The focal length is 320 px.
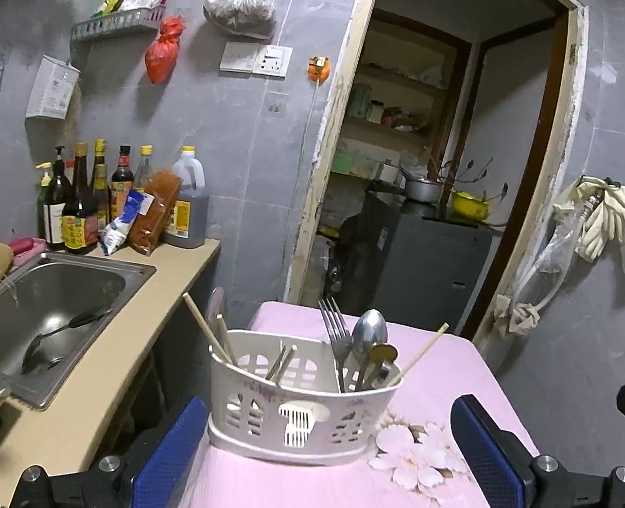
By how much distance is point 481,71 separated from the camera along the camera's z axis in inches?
62.07

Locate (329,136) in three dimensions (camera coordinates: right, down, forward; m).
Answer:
(0.041, -0.310, 0.789)

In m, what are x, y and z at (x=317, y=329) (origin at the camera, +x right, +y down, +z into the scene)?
(0.008, 0.132, 0.551)

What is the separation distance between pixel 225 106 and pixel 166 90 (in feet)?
0.590

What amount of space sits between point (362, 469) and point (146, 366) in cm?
70.8

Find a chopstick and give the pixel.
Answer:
(424,352)

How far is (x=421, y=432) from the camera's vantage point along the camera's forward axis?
0.360m

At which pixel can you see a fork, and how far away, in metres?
(336, 323), 0.313 metres

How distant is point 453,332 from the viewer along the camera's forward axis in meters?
1.441

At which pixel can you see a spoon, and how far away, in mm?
(370, 329), 312 mm

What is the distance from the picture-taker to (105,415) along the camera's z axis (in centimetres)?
28.0

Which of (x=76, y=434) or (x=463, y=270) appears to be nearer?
(x=76, y=434)

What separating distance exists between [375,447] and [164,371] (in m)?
0.927

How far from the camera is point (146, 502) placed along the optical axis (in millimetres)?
54

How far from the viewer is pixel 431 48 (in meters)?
1.764

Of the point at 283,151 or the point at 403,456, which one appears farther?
the point at 283,151

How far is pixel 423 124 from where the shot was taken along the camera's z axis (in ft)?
6.424

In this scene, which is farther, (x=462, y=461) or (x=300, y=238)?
(x=300, y=238)

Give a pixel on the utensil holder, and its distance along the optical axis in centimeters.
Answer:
[300, 416], 26.1 centimeters

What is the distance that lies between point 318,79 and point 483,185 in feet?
3.725

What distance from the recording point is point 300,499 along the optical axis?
250mm
